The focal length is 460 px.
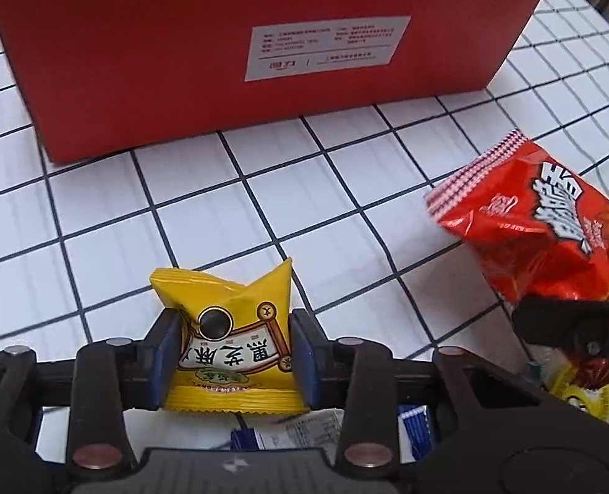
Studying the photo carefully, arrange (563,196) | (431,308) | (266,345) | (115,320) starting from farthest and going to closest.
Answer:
(431,308) > (115,320) > (563,196) > (266,345)

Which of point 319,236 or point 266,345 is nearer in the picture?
point 266,345

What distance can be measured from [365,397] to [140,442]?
126 millimetres

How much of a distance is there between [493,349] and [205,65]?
19.1 cm

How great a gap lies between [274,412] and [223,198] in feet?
0.376

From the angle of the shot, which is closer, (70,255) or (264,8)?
(264,8)

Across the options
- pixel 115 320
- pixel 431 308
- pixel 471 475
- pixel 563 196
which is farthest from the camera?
pixel 431 308

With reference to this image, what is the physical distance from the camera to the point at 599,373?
0.458 feet

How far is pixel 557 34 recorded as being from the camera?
13.96 inches

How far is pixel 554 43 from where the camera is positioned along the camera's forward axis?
1.135ft

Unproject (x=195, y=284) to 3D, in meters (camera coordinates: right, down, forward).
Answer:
(-0.034, 0.012, 0.144)

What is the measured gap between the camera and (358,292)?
0.214 m

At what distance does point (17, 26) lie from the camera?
128 millimetres

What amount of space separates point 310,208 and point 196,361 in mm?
109

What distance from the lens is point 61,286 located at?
187 millimetres

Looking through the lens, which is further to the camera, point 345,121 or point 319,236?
point 345,121

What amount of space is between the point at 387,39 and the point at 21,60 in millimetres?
166

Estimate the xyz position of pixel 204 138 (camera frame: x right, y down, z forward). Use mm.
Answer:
(-52, -57, 234)

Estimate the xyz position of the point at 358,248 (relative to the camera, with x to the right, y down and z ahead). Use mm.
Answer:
(26, 1, 224)

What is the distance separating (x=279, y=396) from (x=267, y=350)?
1.6cm

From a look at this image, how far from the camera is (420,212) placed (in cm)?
23.9

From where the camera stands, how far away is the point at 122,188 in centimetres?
21.3

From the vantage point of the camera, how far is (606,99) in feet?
1.077
